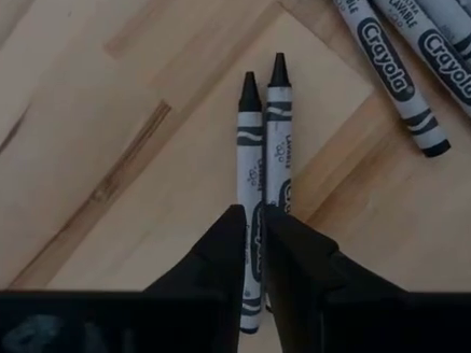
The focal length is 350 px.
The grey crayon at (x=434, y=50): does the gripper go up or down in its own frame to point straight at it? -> Up.
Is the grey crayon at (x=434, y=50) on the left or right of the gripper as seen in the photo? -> Right.
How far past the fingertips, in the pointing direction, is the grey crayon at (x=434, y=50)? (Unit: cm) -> About 2.2 cm.
